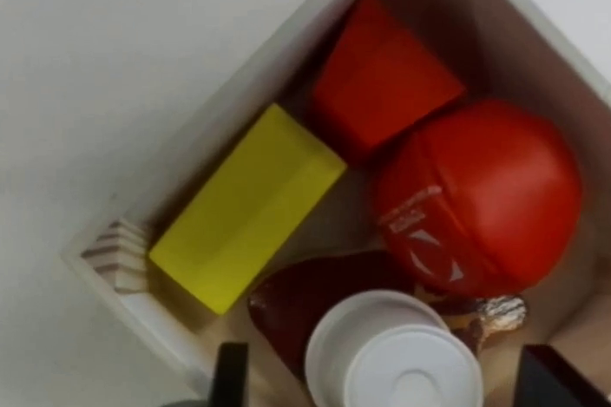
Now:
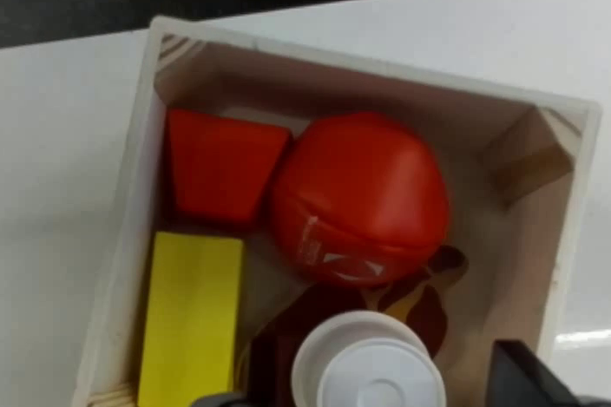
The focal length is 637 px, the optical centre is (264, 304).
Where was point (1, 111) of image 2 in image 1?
[29, 18]
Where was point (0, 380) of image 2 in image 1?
[19, 322]
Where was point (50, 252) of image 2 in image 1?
[80, 183]
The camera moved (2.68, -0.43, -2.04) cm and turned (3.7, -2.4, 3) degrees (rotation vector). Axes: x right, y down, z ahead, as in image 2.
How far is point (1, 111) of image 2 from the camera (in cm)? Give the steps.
Match in image 1: (29, 18)
Lens distortion: small
Corrected for the turn = (29, 18) rotated by (-3.7, 2.4, -3) degrees = (51, 81)
Parallax in x = 51 - 1 = 50 px
Pixels from centre = 51 - 264 = -213 px
Depth = (focal length × move right - pixels from centre × move ahead) / parallax = (637 × 2.68 - (-213) × (-2.04)) / 50 = (1707.16 - 434.52) / 50 = 1272.64 / 50 = 25.5 cm
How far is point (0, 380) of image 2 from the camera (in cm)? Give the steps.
Match in image 1: (19, 322)
Lens distortion: small
Corrected for the turn = (19, 322) rotated by (-3.7, 2.4, -3) degrees = (50, 375)
Parallax in x = 50 - 0 = 50 px
Pixels from centre = 50 - 264 = -214 px
Depth = (focal length × move right - pixels from centre × move ahead) / parallax = (637 × 2.68 - (-214) × (-2.04)) / 50 = (1707.16 - 436.56) / 50 = 1270.6 / 50 = 25.4 cm
